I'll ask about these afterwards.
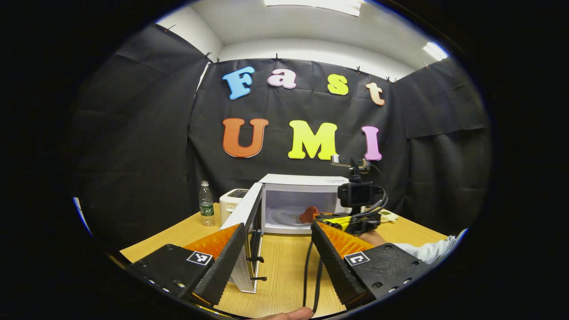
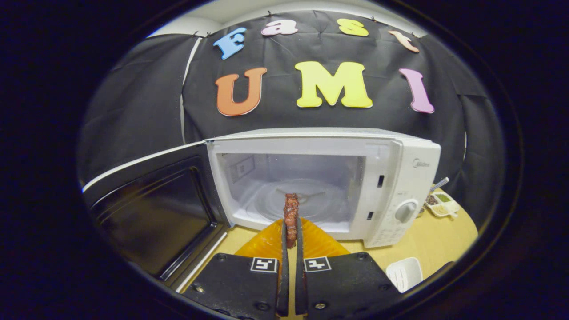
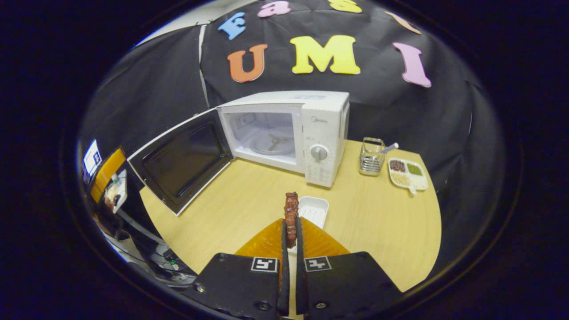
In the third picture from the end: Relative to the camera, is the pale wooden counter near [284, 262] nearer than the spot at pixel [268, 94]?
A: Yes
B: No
A

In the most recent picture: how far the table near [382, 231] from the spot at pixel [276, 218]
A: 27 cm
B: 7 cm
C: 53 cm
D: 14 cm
A

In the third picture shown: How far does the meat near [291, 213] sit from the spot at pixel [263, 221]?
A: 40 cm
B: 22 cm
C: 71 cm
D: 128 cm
B

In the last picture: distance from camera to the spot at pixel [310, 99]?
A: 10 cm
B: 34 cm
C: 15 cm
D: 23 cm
B

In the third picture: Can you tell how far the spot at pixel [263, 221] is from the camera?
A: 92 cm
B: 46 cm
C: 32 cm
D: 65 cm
C

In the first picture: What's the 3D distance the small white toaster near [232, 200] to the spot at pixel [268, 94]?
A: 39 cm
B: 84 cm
B

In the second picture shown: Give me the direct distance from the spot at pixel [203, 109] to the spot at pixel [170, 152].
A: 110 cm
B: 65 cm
B

